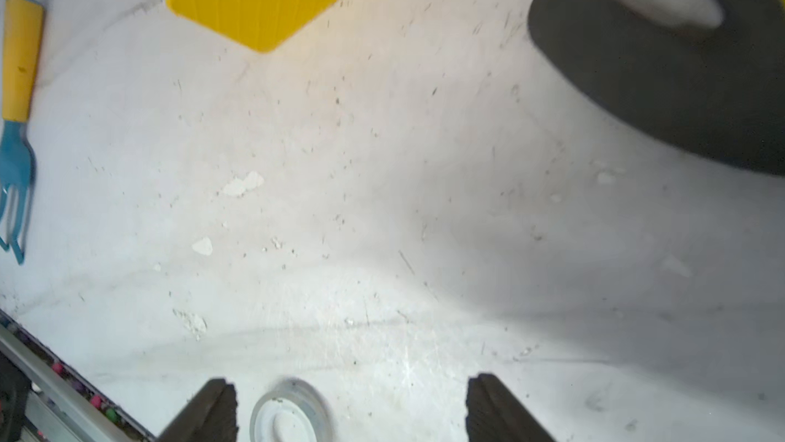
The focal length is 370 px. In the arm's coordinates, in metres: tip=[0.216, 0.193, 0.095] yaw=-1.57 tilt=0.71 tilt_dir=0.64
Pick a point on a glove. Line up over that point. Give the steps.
Glove: pixel (737, 96)
Where the gripper would land: (433, 318)
Error right in the picture ≈ 0.098 m
Error up in the picture ≈ 0.077 m
Picture right, in the arm's axes = (cos(yaw), sin(yaw)) = (cos(-1.57), sin(-1.57)) = (0.001, -1.000)
Picture up, in the arm's axes = (-sin(yaw), cos(yaw)) = (1.000, 0.001)
Move = error right × picture right + error up × picture up = 0.098 × (0.001, -1.000) + 0.077 × (1.000, 0.001) = (0.077, -0.098) m
Goal = tip + move = (0.216, 0.193) + (0.077, -0.098) = (0.293, 0.095) m
Distance to move = √(0.077² + (-0.098)²) = 0.125 m
Already lined up (within 0.02 m)? 0.125 ≥ 0.02, so no
